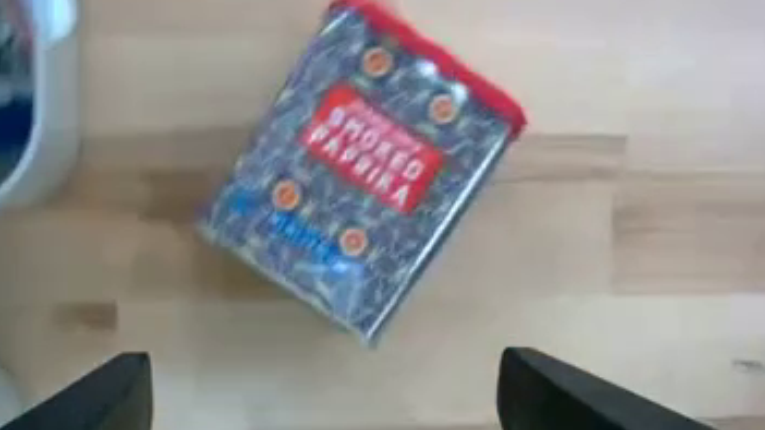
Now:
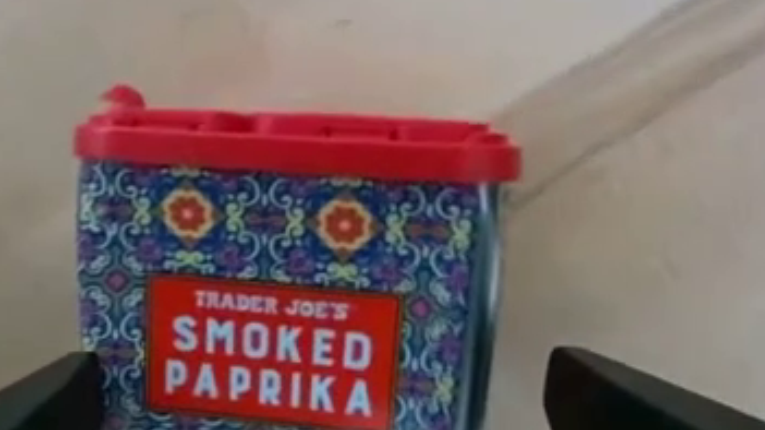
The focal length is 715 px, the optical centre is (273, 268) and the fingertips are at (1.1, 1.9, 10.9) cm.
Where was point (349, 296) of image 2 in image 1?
[424, 143]
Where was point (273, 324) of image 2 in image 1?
[382, 136]
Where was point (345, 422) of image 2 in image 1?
[388, 201]
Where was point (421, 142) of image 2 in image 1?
[496, 91]
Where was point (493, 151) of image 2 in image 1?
[519, 114]
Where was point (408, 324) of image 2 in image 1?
[444, 169]
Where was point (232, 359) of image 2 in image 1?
[352, 142]
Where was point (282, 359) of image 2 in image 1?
[376, 155]
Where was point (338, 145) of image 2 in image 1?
[467, 71]
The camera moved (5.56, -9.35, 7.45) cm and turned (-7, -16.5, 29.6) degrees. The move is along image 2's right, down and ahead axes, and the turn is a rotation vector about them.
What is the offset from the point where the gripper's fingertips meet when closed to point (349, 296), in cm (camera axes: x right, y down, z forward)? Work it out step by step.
In image 1: (424, 143)
Lens distortion: small
Corrected for the turn = (424, 143) rotated by (7, 16.5, -29.6) degrees = (539, -86)
Shift in y = -86 - 296 = -382 px
Pixels from centre = -86 - 268 = -354 px
Depth = (focal length × move down - pixels from centre × move ahead) / shift = (715 × (-9.35) - (-354) × 7.45) / (-382) = (-6685.25 - (-2637.3)) / (-382) = -4047.95 / (-382) = 10.6 cm
Right of the camera = (x - centre x) × depth / focal length = (349 - 273) × 10.6 / 715 = 1.1 cm
Down from the camera = (y - centre y) × depth / focal length = (296 - 268) × 10.6 / 715 = 0.4 cm
Offset = (right, down, depth) - fingertips = (1.1, 0.4, 10.6) - (1.1, 1.9, 10.9) = (0.0, -1.5, -0.3) cm
Between the fingers? maybe
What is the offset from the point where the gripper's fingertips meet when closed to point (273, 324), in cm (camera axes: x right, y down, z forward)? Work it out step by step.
In image 1: (382, 136)
Lens distortion: small
Corrected for the turn = (382, 136) rotated by (7, 16.5, -29.6) degrees = (491, -64)
Shift in y = -64 - 324 = -388 px
Pixels from centre = -64 - 268 = -332 px
Depth = (focal length × move down - pixels from centre × move ahead) / shift = (715 × (-9.35) - (-332) × 7.45) / (-388) = (-6685.25 - (-2473.4)) / (-388) = -4211.85 / (-388) = 10.9 cm
Right of the camera = (x - centre x) × depth / focal length = (273 - 273) × 10.9 / 715 = 0.0 cm
Down from the camera = (y - centre y) × depth / focal length = (324 - 268) × 10.9 / 715 = 0.9 cm
Offset = (right, down, depth) - fingertips = (0.0, 0.9, 10.9) - (1.1, 1.9, 10.9) = (-1.1, -1.0, 0.0) cm
Between the fingers? yes
